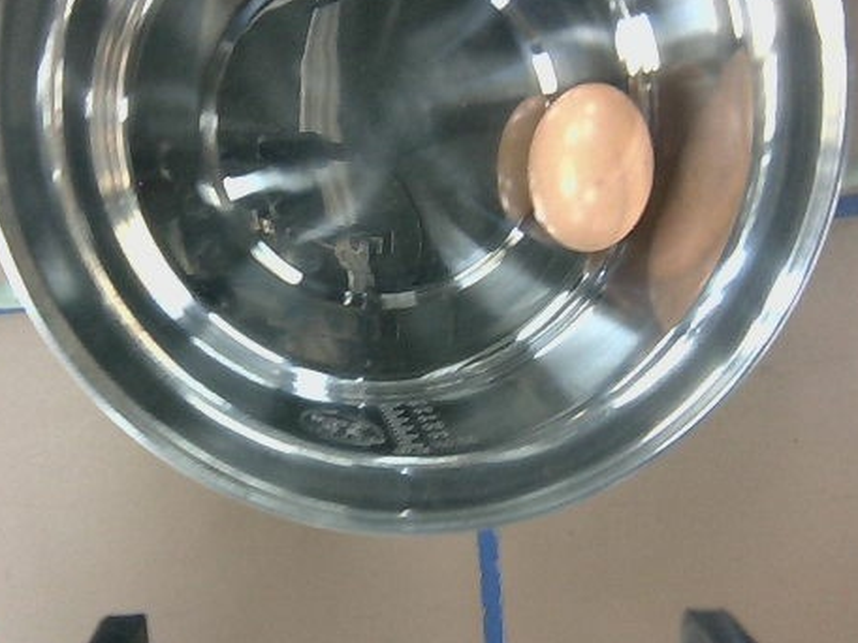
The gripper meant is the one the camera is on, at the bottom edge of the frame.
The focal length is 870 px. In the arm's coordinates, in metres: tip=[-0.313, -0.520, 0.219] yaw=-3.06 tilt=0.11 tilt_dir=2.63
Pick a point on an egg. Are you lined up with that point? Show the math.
Egg: at (589, 149)
Spot straight below the gripper: (347, 443)
Error right in the image ≈ 0.086 m
Error up in the image ≈ 0.090 m
Image right, in the arm's axes = (cos(yaw), sin(yaw)) = (cos(-3.06), sin(-3.06)) = (-0.997, -0.082)
Image up, in the arm's axes = (-sin(yaw), cos(yaw)) = (0.082, -0.997)
Move = error right × image right + error up × image up = 0.086 × (-0.997, -0.082) + 0.090 × (0.082, -0.997) = (-0.078, -0.097) m
Target = tip + move = (-0.313, -0.520) + (-0.078, -0.097) = (-0.391, -0.617) m
Distance to move = √((-0.078)² + (-0.097)²) = 0.124 m
Lined up (within 0.02 m)? 0.124 ≥ 0.02, so no
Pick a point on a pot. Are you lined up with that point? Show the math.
Pot: at (247, 78)
Spot straight below the gripper: (347, 443)
Error right in the image ≈ -0.029 m
Error up in the image ≈ 0.117 m
Image right, in the arm's axes = (cos(yaw), sin(yaw)) = (cos(-3.06), sin(-3.06)) = (-0.997, -0.082)
Image up, in the arm's axes = (-sin(yaw), cos(yaw)) = (0.082, -0.997)
Move = error right × image right + error up × image up = -0.029 × (-0.997, -0.082) + 0.117 × (0.082, -0.997) = (0.039, -0.114) m
Target = tip + move = (-0.313, -0.520) + (0.039, -0.114) = (-0.274, -0.634) m
Distance to move = √(0.039² + (-0.114)²) = 0.120 m
Lined up (within 0.02 m)? 0.120 ≥ 0.02, so no
